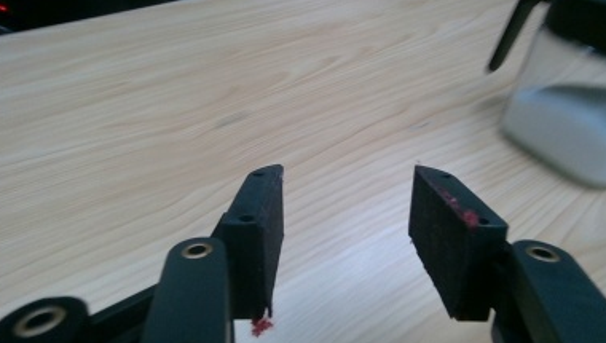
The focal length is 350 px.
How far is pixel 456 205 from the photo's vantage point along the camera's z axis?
0.08 m

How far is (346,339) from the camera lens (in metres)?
0.13

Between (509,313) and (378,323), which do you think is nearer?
(509,313)

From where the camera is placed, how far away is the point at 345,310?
142 millimetres

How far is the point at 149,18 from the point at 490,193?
0.39 m

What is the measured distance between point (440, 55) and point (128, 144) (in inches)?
10.11

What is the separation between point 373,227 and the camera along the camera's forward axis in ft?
0.56

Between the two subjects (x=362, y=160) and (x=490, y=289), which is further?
(x=362, y=160)

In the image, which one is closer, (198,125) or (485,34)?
(198,125)

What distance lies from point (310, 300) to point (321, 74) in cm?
19.2

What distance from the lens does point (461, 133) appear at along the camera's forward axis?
0.720 ft

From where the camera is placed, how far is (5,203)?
0.20m

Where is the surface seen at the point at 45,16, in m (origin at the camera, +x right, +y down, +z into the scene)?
(-1.031, -0.620, 1.418)

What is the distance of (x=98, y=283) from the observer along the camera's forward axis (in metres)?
0.16

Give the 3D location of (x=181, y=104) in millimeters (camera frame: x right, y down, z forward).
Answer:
(-90, -50, 260)

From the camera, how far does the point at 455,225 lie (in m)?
0.08

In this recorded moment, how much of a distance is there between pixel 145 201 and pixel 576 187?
234 mm
